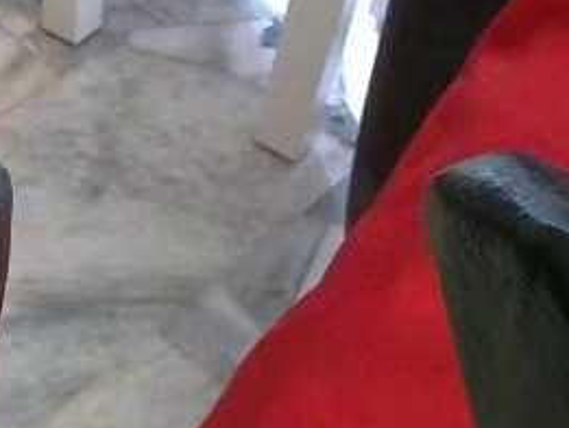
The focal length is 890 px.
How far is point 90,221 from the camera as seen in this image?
0.807m

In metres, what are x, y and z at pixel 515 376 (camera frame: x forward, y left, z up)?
(0.086, -0.021, -0.015)

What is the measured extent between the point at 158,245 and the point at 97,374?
141 mm

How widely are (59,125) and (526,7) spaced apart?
63.0 cm

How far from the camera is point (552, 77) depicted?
30.8 cm

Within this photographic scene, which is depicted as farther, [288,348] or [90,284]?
[90,284]

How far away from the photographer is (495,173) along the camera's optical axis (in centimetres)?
9.9

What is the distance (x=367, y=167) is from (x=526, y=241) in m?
0.472

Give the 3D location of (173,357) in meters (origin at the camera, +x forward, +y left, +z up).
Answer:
(0.739, 0.093, -0.118)

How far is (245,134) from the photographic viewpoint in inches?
36.09

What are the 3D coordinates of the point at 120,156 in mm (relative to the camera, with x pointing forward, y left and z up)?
(863, 162, 57)

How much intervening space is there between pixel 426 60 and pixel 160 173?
1.472ft

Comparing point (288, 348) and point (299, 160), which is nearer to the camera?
point (288, 348)

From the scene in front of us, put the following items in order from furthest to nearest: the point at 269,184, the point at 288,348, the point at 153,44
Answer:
the point at 153,44 > the point at 269,184 > the point at 288,348

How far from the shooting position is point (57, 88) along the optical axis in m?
0.903

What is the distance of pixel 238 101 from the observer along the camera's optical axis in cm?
94.5

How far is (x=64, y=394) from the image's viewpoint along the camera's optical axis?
700 mm

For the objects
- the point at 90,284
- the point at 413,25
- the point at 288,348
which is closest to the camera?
the point at 288,348

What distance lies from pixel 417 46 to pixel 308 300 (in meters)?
0.163

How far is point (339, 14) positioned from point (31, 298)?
36.2 centimetres

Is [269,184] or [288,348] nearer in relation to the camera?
[288,348]

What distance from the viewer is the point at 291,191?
0.880 meters

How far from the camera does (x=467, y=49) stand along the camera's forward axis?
0.434 m
